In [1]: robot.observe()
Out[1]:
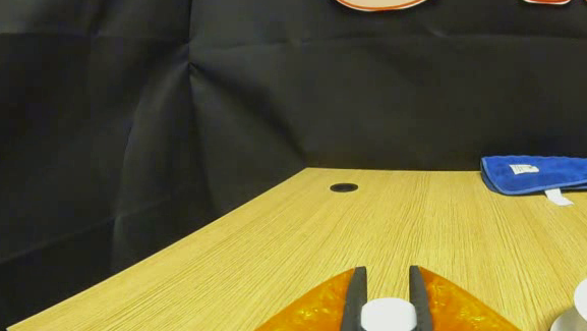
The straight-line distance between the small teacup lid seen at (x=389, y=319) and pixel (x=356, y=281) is 1.2 inches.
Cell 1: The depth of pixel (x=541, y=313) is 7.9 inches.
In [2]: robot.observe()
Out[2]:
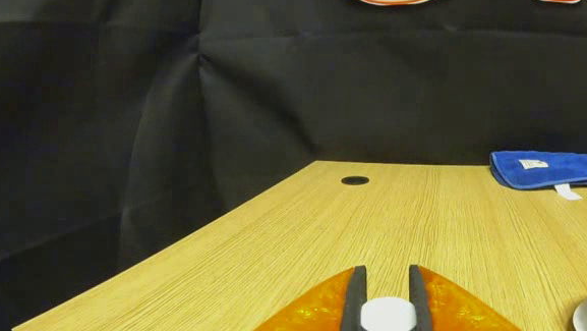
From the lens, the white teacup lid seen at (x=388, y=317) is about 4.2 inches away.
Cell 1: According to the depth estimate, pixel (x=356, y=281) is 5.3 inches from the camera.
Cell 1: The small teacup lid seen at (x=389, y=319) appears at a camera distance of 4.2 inches.
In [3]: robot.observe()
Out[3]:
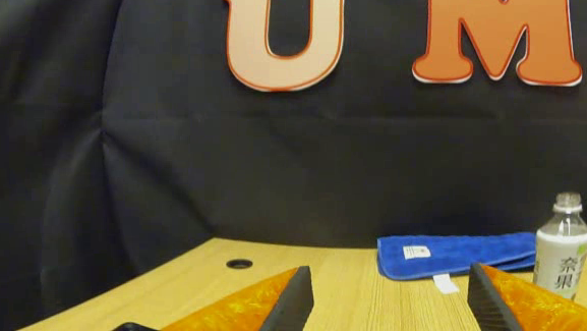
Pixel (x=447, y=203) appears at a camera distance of 24.2 inches.
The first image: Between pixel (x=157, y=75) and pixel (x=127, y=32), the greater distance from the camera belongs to pixel (x=157, y=75).
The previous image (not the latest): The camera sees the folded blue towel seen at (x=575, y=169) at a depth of 18.1 inches.
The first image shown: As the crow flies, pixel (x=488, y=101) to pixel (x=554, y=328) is 21.6 inches.
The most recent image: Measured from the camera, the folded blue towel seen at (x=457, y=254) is 21.9 inches away.
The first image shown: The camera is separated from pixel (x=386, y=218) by 19.3 inches.
